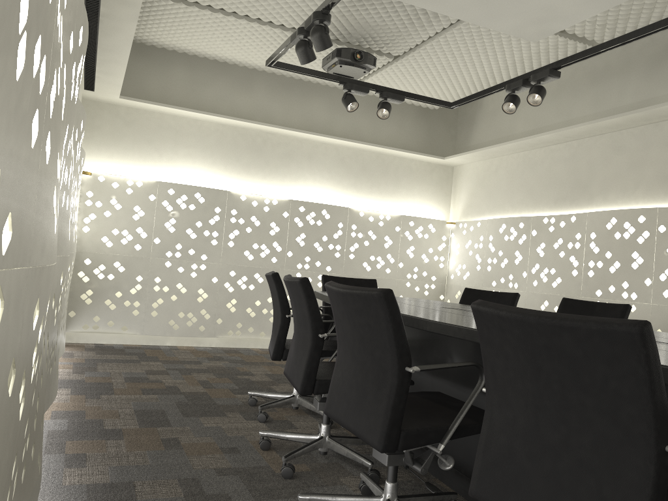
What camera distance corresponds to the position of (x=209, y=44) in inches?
182

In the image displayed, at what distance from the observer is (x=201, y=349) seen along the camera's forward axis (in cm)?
504

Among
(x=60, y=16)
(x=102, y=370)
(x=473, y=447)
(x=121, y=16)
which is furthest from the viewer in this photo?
(x=102, y=370)

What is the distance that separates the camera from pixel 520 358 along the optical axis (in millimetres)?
1185

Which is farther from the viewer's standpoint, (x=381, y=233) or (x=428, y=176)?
(x=428, y=176)

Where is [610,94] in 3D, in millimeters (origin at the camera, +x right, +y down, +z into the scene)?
(2118, -1198, 4435)

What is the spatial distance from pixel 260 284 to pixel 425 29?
2.57 meters

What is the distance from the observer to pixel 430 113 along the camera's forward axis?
6135 mm

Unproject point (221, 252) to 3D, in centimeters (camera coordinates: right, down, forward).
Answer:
(-99, 2, 512)

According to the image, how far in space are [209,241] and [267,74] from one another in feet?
5.49

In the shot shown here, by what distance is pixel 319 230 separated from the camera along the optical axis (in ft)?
18.0

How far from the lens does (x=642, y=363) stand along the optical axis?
3.17ft

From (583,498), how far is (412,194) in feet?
16.8

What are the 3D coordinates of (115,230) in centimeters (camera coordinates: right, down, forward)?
(-185, -17, 490)

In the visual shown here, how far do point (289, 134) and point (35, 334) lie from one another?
15.2ft

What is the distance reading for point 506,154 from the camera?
17.8 ft

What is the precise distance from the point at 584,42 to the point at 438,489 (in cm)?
346

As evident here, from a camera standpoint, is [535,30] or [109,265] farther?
[109,265]

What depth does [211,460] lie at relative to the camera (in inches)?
89.7

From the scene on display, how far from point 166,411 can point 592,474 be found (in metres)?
2.33

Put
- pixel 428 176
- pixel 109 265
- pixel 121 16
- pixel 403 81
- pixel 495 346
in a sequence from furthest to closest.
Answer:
pixel 428 176 → pixel 403 81 → pixel 109 265 → pixel 121 16 → pixel 495 346

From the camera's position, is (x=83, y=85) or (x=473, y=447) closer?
(x=473, y=447)

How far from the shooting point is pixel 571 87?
189 inches
